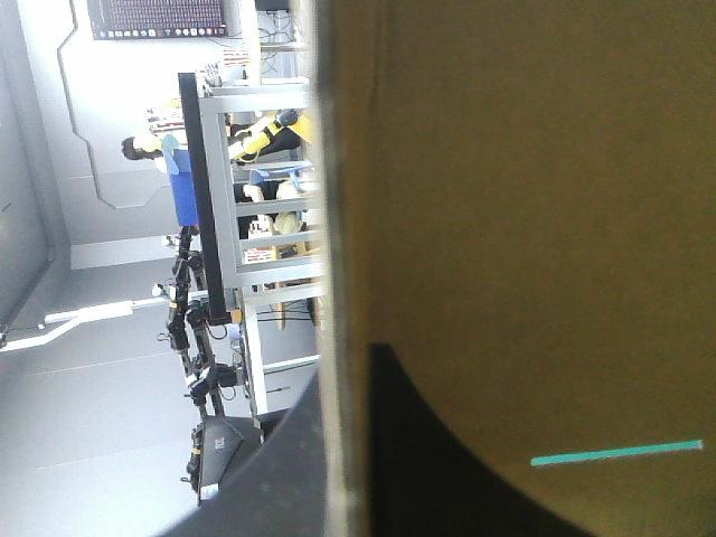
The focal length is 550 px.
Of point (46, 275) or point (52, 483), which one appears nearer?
point (52, 483)

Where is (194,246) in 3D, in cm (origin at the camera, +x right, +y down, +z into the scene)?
(-64.8, 2.3, 225.6)

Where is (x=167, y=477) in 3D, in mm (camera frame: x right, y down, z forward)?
(-892, 1134, 2677)

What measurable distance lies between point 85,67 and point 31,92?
48.2 centimetres

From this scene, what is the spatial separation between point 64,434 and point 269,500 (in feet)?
11.41

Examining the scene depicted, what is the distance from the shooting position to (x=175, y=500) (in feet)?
8.33

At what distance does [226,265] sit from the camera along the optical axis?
1819 millimetres

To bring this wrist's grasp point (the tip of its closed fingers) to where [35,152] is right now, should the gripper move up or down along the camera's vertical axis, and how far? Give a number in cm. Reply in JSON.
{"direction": "up", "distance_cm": 79.4}

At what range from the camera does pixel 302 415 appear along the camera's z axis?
88mm

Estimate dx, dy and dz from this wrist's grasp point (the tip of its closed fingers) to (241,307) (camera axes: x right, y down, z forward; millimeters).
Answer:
(-407, 208, 1876)

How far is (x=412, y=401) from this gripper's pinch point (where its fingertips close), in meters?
0.03

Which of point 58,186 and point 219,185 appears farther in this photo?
point 58,186

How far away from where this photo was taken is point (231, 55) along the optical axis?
366.7 cm

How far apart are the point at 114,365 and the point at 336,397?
3879 mm

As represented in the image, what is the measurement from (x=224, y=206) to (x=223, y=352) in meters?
0.80

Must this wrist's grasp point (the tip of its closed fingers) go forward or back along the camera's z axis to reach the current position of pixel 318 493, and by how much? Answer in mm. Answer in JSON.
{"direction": "back", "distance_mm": 53}

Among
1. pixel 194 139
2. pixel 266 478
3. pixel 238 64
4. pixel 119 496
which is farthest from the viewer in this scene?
pixel 238 64

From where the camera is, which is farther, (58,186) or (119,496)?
(58,186)

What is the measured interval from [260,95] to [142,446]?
204.7cm

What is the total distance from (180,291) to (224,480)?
26.74 inches

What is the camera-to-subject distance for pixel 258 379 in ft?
7.03

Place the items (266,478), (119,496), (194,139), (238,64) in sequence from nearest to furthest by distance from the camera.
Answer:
(266,478) < (194,139) < (119,496) < (238,64)

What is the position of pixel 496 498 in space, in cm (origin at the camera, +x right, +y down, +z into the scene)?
(1.7, 3.0, 6.5)

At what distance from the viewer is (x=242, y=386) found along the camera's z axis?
244.4 centimetres

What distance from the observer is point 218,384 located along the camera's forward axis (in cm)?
225.7

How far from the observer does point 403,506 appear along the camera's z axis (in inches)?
2.50

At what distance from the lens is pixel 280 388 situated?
2.84 metres
